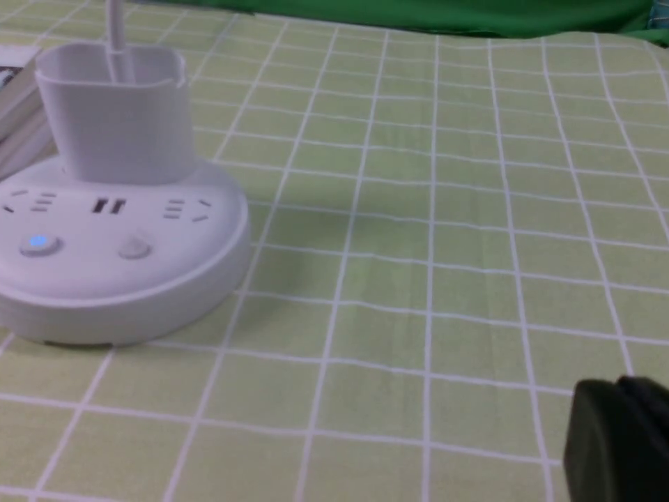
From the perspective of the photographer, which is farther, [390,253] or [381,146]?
[381,146]

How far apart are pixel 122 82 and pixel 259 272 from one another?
11.7cm

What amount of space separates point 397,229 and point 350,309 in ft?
0.245

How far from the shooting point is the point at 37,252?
0.972 feet

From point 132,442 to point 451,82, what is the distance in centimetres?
39.1

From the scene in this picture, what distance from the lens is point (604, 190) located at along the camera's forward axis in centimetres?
41.2

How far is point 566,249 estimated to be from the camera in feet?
1.197

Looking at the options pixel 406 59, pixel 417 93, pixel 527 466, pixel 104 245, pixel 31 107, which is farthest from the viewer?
pixel 406 59

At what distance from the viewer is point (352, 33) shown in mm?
603

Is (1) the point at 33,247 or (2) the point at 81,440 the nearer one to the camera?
(2) the point at 81,440

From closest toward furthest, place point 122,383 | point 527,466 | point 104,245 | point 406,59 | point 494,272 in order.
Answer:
point 527,466 < point 122,383 < point 104,245 < point 494,272 < point 406,59

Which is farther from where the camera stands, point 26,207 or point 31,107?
point 31,107

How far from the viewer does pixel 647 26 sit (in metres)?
0.575

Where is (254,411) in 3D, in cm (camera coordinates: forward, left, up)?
(27.5, 3.4, -6.9)

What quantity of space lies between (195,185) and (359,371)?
136 millimetres

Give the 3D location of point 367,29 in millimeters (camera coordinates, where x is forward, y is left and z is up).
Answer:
(614, -32, 213)

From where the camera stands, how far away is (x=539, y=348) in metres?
0.306

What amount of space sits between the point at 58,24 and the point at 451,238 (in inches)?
17.27

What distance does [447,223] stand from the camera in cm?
38.1

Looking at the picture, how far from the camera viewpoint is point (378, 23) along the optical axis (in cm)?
61.6

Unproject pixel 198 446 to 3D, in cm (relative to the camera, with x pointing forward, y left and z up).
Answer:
(26.1, 5.5, -8.0)

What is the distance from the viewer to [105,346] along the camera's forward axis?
301mm

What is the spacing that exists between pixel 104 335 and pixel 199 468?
80 mm
